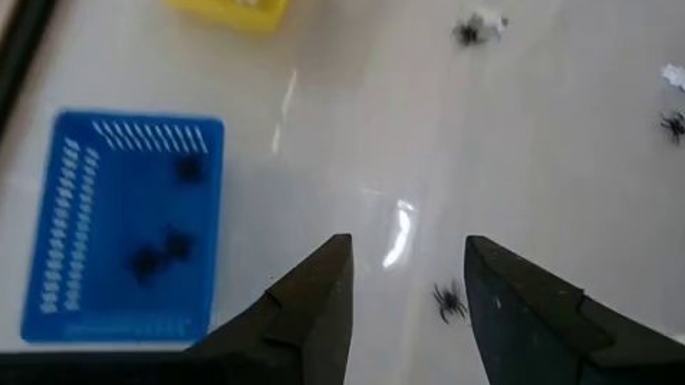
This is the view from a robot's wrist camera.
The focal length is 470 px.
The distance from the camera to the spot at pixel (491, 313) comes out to 9 centimeters.
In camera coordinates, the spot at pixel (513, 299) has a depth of 8 centimeters.
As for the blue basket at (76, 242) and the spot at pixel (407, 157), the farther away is the spot at pixel (407, 157).
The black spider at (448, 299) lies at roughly 39 centimeters from the camera.
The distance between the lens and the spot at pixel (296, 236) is 38 centimeters.
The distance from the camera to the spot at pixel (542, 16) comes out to 44 centimeters.
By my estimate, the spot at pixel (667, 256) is 41 centimeters from the camera.
